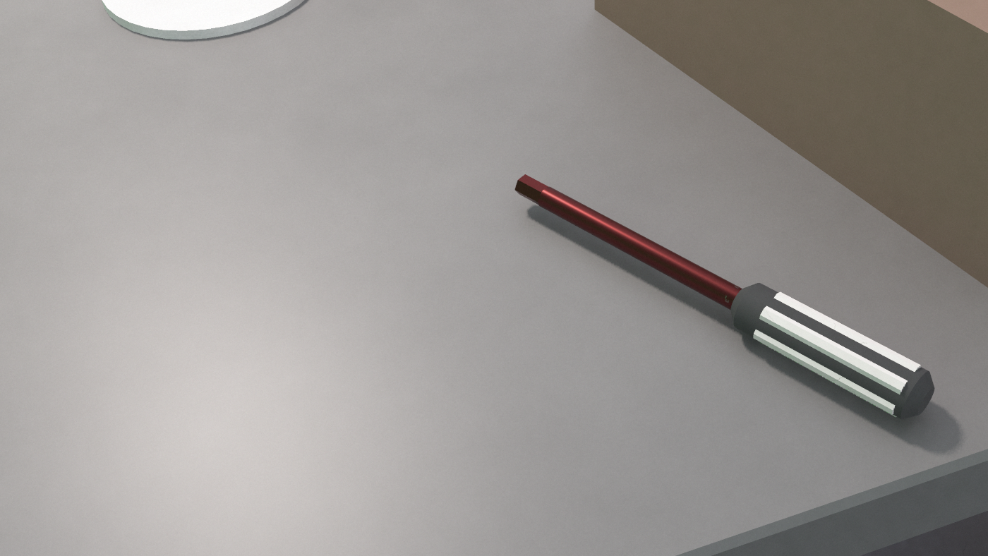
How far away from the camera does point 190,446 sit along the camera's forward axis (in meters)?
0.324

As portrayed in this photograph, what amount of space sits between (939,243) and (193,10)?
0.289 meters

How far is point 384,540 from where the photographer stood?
29.9cm

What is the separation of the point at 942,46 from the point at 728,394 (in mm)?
108

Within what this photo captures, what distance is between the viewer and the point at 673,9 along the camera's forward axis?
0.415m

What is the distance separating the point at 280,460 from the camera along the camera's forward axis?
318 mm

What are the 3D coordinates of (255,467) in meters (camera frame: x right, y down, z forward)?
(-0.063, 0.050, 0.317)

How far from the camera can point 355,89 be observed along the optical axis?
0.433m

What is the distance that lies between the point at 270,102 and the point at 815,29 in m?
0.189

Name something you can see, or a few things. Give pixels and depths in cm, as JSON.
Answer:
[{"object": "screwdriver", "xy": [766, 315], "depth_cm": 32.5}]

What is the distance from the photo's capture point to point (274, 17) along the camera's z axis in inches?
18.44

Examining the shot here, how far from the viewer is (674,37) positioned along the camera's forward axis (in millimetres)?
422

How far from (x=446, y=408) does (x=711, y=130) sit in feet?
0.466

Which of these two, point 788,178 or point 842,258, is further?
point 788,178

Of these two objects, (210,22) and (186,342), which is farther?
(210,22)

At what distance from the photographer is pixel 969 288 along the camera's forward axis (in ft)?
1.133

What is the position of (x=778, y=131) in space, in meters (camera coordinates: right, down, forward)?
(0.093, -0.048, 0.396)

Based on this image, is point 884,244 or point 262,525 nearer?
point 262,525
